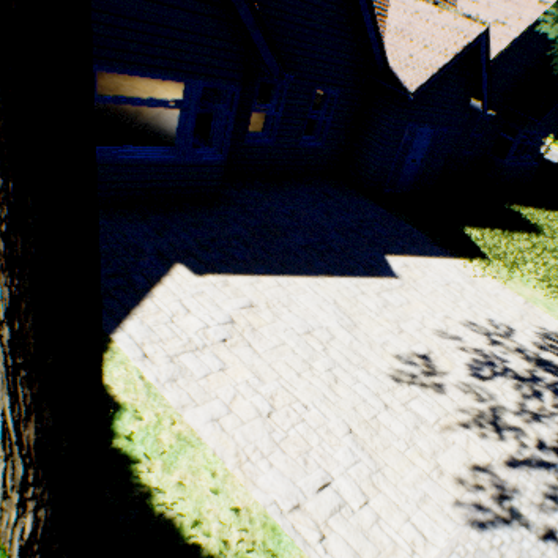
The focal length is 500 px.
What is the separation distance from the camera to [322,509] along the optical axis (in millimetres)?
5669

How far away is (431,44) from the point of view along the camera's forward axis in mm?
15167

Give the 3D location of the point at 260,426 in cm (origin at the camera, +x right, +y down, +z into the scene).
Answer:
(-23, 199, 662)

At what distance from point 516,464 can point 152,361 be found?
5.66 meters

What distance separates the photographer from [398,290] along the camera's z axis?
11.1m

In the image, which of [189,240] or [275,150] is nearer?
[189,240]

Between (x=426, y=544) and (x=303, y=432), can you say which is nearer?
(x=426, y=544)

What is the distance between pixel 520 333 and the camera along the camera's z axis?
432 inches

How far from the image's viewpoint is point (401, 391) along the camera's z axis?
800 cm

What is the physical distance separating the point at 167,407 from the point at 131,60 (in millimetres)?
6299

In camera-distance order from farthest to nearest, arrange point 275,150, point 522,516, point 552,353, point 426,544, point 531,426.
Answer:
point 275,150 → point 552,353 → point 531,426 → point 522,516 → point 426,544

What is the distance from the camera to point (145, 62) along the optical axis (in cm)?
988

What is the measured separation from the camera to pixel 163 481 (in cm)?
558

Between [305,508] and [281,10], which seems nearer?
[305,508]

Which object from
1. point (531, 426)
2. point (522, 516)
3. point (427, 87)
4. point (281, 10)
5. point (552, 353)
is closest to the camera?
point (522, 516)

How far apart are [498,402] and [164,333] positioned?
5808 mm

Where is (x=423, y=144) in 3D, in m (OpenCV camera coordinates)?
(4.94, -4.46, 17.26)

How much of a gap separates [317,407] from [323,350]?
1434mm

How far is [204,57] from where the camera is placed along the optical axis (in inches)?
415

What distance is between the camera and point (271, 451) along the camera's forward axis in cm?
629

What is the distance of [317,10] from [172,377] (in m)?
10.2

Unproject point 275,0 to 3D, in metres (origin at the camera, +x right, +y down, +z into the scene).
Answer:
(0.02, -6.08, 12.28)

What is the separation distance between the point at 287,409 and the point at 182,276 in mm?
3458
